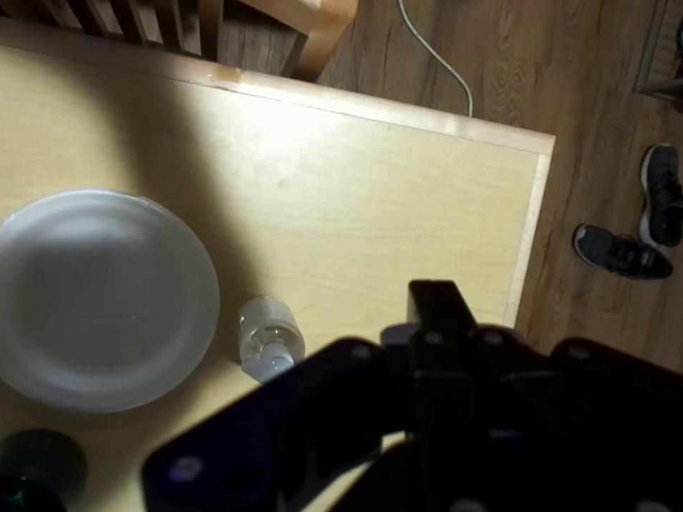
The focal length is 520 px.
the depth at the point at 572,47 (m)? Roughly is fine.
1.45 metres
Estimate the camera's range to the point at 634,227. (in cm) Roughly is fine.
162 centimetres
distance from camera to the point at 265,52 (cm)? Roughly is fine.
123 centimetres
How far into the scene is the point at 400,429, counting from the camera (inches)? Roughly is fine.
5 inches
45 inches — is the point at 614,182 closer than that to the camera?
no
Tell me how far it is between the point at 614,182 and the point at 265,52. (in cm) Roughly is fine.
108 centimetres
